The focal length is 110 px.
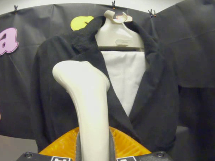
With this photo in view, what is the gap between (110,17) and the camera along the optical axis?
27.5cm

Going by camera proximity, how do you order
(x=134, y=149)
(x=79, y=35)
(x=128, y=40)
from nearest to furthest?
(x=134, y=149) → (x=79, y=35) → (x=128, y=40)

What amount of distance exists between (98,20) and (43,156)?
1.047 feet

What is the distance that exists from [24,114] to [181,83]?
3.452 ft

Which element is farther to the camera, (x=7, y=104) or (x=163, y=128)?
(x=7, y=104)

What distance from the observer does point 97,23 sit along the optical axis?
252 mm

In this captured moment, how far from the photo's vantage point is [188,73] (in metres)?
0.624

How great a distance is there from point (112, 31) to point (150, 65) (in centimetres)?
13.8

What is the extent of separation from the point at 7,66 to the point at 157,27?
3.968ft

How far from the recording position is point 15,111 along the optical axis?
1.618ft

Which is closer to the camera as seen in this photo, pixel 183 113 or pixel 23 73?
pixel 23 73

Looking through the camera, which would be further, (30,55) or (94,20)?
(30,55)

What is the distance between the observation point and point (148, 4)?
2.947 ft

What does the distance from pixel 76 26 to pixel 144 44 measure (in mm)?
548

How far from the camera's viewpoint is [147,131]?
0.238m

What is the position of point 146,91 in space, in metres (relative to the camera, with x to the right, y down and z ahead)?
(0.085, 0.028, 0.239)

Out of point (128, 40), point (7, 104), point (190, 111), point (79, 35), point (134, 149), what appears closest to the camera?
point (134, 149)

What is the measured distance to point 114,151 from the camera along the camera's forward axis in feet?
0.265

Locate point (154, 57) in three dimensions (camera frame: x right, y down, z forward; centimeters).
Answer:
(11.3, -6.4, 25.5)

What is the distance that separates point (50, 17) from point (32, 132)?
0.868 metres

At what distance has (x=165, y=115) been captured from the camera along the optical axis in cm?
26.2

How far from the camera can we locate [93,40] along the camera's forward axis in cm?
22.1

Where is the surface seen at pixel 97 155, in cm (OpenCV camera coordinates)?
(-0.7, 8.3, 8.6)
